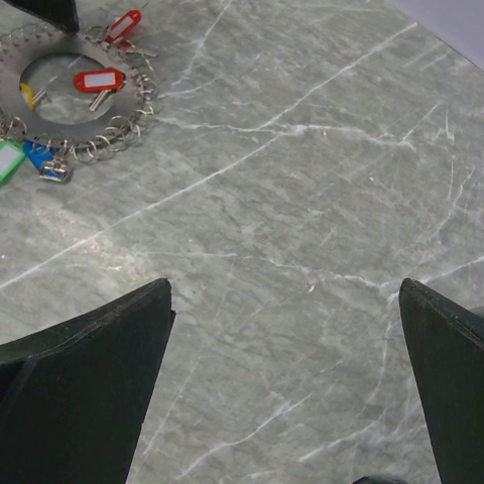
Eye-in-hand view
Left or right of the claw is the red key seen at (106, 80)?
left
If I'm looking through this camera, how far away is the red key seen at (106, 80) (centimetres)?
about 40.6cm
